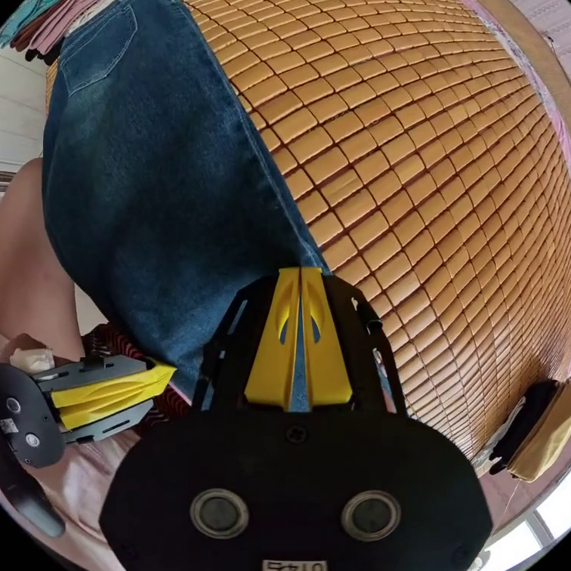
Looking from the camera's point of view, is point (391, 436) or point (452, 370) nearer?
point (391, 436)

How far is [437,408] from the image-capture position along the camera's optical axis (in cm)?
24.4

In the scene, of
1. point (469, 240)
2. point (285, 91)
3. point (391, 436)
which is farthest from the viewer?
point (469, 240)

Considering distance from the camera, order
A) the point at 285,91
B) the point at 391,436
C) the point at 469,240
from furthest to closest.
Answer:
the point at 469,240, the point at 285,91, the point at 391,436

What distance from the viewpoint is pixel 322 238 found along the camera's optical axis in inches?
7.43

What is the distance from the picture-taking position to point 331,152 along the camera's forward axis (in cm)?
16.9

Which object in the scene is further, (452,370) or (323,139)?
(452,370)

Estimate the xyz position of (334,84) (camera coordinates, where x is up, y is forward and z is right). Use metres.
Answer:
(0.204, 0.150, 0.048)

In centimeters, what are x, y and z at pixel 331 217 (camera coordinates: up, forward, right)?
(6.3, 18.5, 4.2)

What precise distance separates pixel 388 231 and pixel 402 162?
0.08 m

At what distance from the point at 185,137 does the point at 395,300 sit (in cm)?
25.4

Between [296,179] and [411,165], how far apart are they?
4.94 inches

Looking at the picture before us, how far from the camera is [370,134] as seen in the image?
16.6cm

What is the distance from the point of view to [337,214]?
184 millimetres

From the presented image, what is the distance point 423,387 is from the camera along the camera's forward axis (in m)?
0.23

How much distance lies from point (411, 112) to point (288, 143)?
14.8 centimetres

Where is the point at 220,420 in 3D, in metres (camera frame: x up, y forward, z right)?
(-0.037, 0.050, -0.018)

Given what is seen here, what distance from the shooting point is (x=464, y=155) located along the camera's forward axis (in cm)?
16.6

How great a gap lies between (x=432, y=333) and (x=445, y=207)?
0.15m

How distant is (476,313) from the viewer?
0.694 feet

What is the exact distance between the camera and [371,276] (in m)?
0.20

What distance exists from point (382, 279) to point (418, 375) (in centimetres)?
14.5
